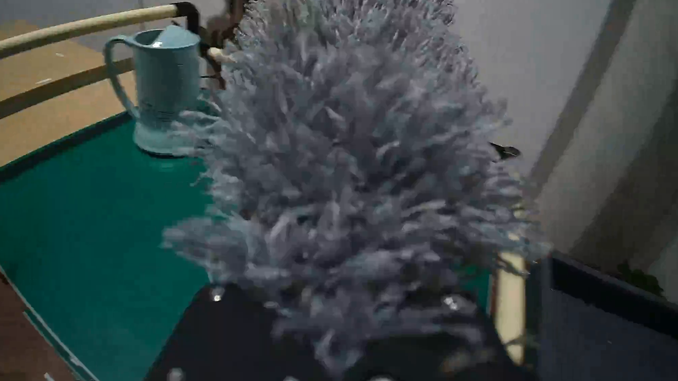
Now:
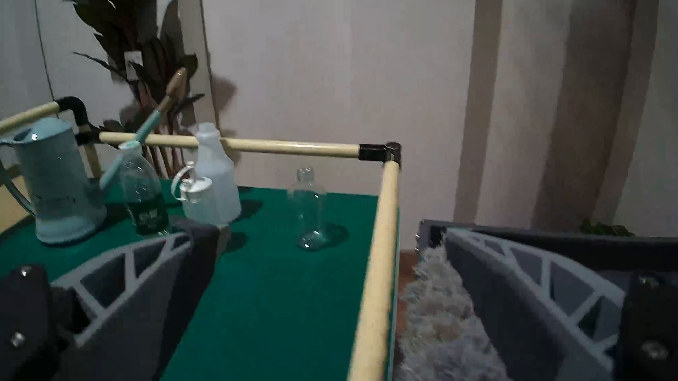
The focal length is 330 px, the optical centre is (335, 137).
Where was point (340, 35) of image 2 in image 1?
[452, 1]
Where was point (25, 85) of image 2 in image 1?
out of view
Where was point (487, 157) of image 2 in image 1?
[557, 170]
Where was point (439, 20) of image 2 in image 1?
[565, 20]
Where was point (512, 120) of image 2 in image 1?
[595, 143]
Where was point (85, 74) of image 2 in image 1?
out of view
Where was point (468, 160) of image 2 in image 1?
[537, 167]
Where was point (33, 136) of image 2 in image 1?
[158, 43]
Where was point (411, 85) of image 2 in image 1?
[512, 76]
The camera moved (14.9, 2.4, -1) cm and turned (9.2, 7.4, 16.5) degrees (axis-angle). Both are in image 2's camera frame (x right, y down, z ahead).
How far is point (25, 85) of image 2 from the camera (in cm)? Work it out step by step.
Match in image 1: out of view, so can't triangulate
Estimated depth ≈ 183.1 cm
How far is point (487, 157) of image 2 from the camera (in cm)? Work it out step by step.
Match in image 1: (557, 170)
Lens distortion: too large to triangulate
Estimated depth ≈ 164.5 cm
